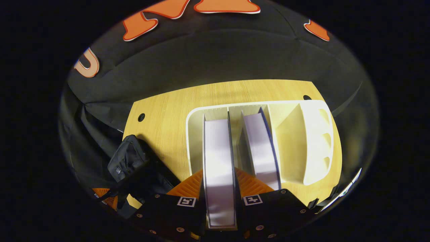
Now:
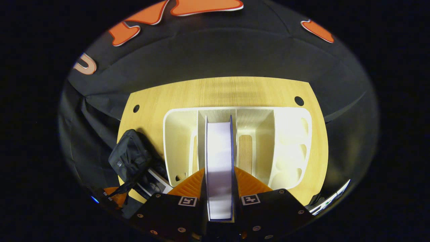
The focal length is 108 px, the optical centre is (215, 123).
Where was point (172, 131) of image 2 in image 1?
[194, 135]
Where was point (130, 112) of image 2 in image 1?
[134, 121]
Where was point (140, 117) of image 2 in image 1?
[147, 126]
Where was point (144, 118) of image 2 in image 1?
[151, 127]
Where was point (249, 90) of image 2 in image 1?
[261, 92]
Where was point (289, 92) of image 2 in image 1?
[297, 92]
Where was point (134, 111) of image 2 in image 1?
[139, 120]
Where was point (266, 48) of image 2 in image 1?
[275, 50]
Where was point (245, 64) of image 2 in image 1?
[256, 66]
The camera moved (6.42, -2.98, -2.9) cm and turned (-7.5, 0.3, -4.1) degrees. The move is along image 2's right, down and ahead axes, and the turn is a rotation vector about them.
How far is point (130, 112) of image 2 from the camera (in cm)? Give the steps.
Same point in image 1: (134, 121)
Lens distortion: too large to triangulate
Depth ≈ 49.9 cm
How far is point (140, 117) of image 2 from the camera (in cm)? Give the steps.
Same point in image 1: (147, 126)
Lens distortion: too large to triangulate
Depth ≈ 46.9 cm
